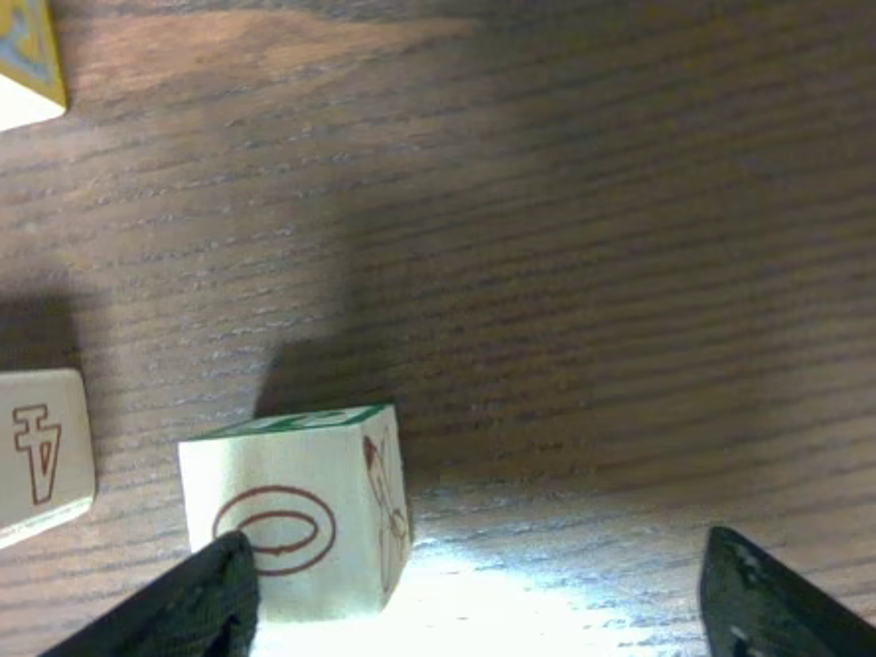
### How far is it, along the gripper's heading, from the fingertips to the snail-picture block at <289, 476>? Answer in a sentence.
The axial distance from the jaws to the snail-picture block at <289, 476> is 0.007 m.

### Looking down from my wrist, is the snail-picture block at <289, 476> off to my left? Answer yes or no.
yes

